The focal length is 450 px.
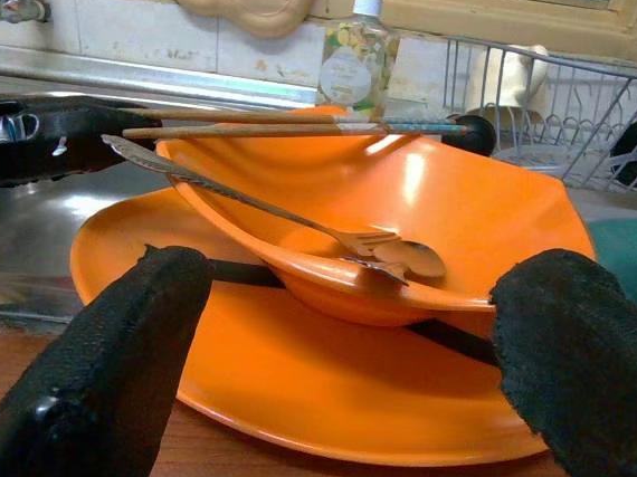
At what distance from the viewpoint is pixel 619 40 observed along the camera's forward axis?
58.1cm

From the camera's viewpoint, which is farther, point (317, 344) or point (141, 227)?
point (141, 227)

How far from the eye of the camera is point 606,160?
40.2 centimetres

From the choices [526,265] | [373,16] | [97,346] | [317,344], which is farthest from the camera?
[373,16]

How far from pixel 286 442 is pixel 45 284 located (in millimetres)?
141

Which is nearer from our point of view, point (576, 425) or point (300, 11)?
point (576, 425)

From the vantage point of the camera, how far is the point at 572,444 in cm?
7.5

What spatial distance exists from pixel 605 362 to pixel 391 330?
0.421ft

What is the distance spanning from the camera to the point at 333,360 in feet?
0.578

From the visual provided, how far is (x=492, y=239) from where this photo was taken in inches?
9.26

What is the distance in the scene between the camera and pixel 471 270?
0.753 feet

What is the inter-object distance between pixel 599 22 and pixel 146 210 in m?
0.653

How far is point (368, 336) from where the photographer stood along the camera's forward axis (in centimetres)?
19.0

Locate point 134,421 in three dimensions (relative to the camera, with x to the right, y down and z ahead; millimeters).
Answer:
(-27, 27, 67)

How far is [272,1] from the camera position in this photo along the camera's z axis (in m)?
0.554

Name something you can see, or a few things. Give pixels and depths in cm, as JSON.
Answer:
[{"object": "orange plate", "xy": [334, 396], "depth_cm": 16.0}]

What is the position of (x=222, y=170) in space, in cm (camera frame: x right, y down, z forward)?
(-4.8, -3.4, 22.4)

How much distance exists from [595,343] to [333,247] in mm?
185
